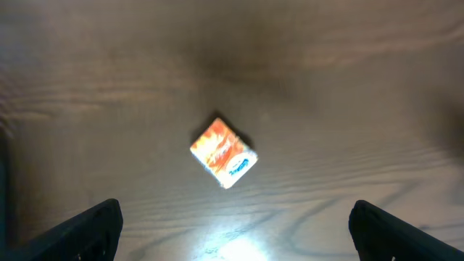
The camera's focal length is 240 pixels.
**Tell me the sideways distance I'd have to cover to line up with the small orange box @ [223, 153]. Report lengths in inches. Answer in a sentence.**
Seen from the wrist camera, the small orange box @ [223, 153] is offset from the fingertips by 0.4in left.

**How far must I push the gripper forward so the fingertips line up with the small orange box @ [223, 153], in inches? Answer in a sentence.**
The along-axis distance from the fingertips to the small orange box @ [223, 153] works out to 6.9in.

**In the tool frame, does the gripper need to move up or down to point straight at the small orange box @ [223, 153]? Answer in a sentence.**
To aim directly at the small orange box @ [223, 153], the end effector must shift, in its own frame, down.

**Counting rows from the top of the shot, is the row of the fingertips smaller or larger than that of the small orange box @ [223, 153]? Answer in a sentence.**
The row number is larger for the fingertips.

